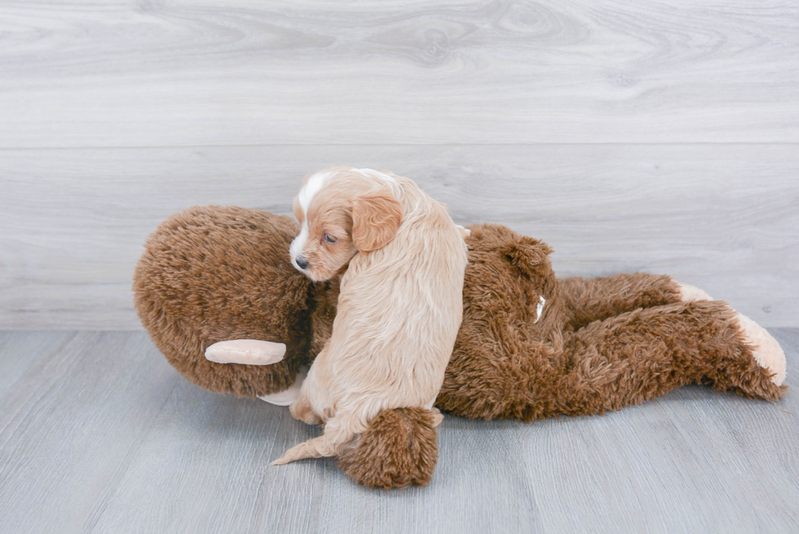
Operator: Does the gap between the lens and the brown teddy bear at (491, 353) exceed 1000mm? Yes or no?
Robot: No
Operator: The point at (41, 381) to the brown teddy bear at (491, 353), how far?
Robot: 502mm
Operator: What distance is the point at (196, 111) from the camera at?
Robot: 817mm
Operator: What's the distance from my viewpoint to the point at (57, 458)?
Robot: 682mm
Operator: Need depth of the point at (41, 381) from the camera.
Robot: 812mm
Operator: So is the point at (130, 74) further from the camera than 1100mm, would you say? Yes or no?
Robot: No
